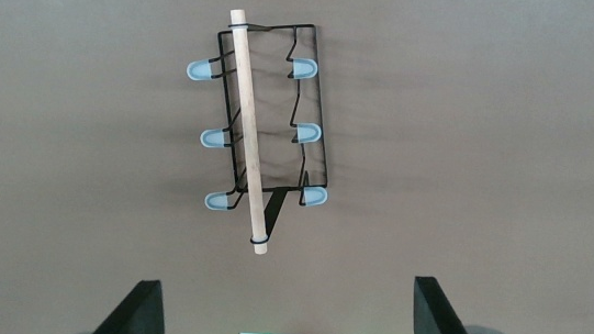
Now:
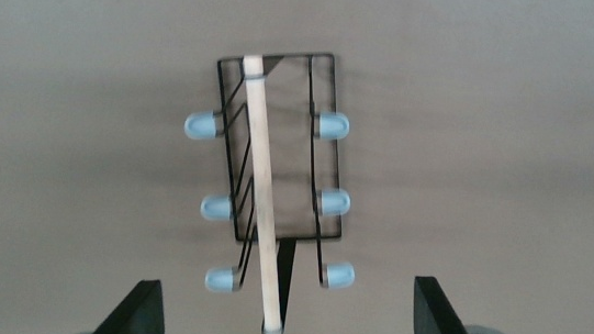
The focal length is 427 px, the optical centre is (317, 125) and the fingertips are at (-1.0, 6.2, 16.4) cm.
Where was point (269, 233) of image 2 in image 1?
[253, 154]
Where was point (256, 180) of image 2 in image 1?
[242, 110]
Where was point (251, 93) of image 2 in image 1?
[236, 38]
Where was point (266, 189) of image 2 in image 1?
[250, 117]
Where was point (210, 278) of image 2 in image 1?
[209, 198]
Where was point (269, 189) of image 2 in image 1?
[253, 117]
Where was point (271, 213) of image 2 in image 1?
[255, 138]
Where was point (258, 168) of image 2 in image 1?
[243, 100]
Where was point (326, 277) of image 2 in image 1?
[304, 197]
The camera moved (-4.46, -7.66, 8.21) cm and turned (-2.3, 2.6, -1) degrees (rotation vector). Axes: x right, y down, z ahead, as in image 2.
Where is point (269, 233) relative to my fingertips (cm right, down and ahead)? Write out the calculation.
In image 1: (253, 154)
Lens distortion: small
With the camera's turn undone = (253, 154) rotated by (2.3, -2.6, 1) degrees = (233, 136)
Shift in y = 136 - 233 = -97 px
Pixels from centre = 136 - 125 = 11 px
Depth = (focal length * move down - pixels from centre * move ahead) / shift = (427 * (-7.66) - 11 * 8.21) / (-97) = (-3270.82 - 90.31) / (-97) = -3361.13 / (-97) = 34.7 cm
Right of the camera = (x - centre x) * depth / focal length = (269 - 317) * 34.7 / 427 = -3.9 cm
Down from the camera = (y - centre y) * depth / focal length = (233 - 125) * 34.7 / 427 = 8.8 cm
Offset = (right, down, depth) - fingertips = (-3.9, 8.8, 34.7) - (-1.0, 6.2, 16.4) = (-2.9, 2.6, 18.3) cm
Between the fingers? no
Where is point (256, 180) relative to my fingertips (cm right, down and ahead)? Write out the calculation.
In image 1: (242, 110)
Lens distortion: small
With the camera's turn undone = (242, 110) rotated by (2.3, -2.6, 1) degrees = (222, 91)
Shift in y = 91 - 180 = -89 px
Pixels from centre = 91 - 125 = -34 px
Depth = (focal length * move down - pixels from centre * move ahead) / shift = (427 * (-7.66) - (-34) * 8.21) / (-89) = (-3270.82 - (-279.14)) / (-89) = -2991.68 / (-89) = 33.6 cm
Right of the camera = (x - centre x) * depth / focal length = (256 - 317) * 33.6 / 427 = -4.8 cm
Down from the camera = (y - centre y) * depth / focal length = (180 - 125) * 33.6 / 427 = 4.3 cm
Offset = (right, down, depth) - fingertips = (-4.8, 4.3, 33.6) - (-1.0, 6.2, 16.4) = (-3.8, -1.9, 17.2) cm
Between the fingers? no
